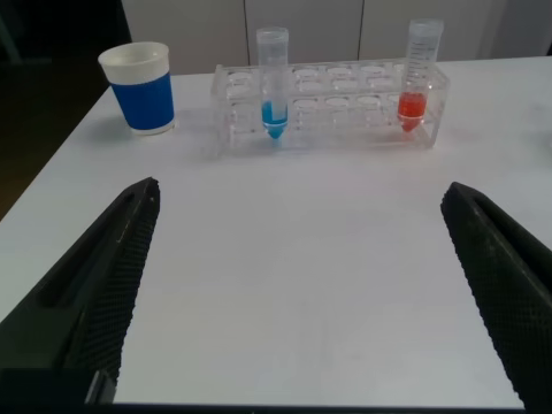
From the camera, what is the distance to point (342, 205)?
34.5 cm

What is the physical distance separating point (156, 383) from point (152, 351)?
0.022 metres

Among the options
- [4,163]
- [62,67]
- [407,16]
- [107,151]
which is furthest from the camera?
[62,67]

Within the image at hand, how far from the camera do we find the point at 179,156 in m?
0.419

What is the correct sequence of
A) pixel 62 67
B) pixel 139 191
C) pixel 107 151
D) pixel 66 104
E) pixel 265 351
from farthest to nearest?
pixel 62 67, pixel 66 104, pixel 107 151, pixel 265 351, pixel 139 191

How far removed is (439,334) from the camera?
0.244 m

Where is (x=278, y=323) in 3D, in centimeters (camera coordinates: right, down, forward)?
(0.2, 8.0, 25.4)

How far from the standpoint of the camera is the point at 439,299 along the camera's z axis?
0.264 metres

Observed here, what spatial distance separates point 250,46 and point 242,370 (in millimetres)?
1309

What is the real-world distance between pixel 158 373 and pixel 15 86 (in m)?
3.038

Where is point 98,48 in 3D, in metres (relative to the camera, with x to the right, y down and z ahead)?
(-1.437, -1.279, 2.947)

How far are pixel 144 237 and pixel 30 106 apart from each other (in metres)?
2.757

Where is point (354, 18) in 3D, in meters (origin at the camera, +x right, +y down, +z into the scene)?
(0.271, -0.646, 1.277)

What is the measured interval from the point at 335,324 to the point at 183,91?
431 mm

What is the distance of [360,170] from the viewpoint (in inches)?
15.10

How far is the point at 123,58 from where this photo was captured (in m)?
0.432

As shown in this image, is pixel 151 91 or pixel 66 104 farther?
pixel 66 104

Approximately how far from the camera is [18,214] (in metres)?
0.353

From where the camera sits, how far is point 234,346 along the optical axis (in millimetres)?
242

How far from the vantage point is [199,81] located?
577 millimetres

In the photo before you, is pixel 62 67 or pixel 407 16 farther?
pixel 62 67

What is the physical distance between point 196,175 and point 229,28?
1053mm

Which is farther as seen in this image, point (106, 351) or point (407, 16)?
point (407, 16)
